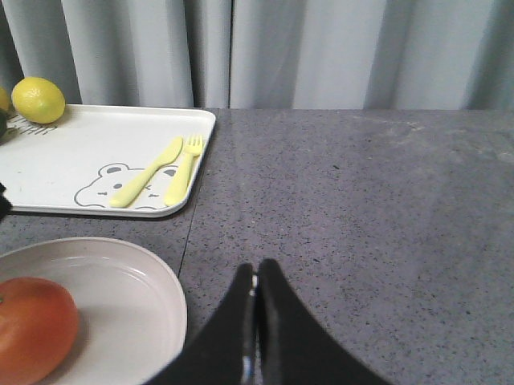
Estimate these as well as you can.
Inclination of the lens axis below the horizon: 34 degrees
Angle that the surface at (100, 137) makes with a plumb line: 90 degrees
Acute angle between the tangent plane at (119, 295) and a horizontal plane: 19 degrees
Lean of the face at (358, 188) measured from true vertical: 90 degrees
